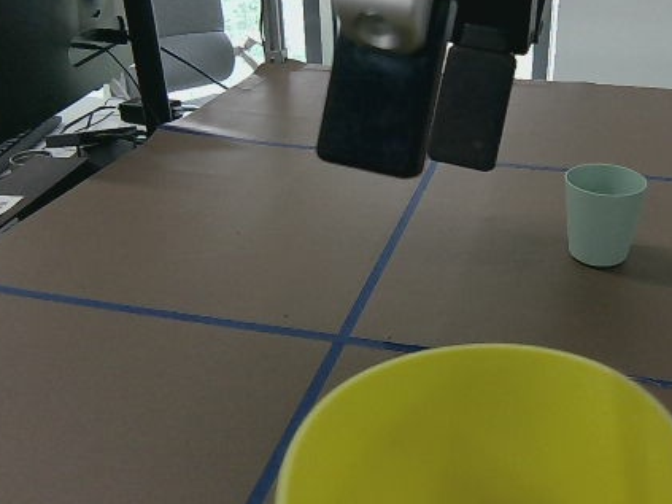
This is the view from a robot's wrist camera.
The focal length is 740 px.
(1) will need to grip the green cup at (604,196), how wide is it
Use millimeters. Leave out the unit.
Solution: 67
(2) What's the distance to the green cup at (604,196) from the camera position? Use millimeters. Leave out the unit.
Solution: 686
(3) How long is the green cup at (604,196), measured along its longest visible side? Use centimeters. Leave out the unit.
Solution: 10.4
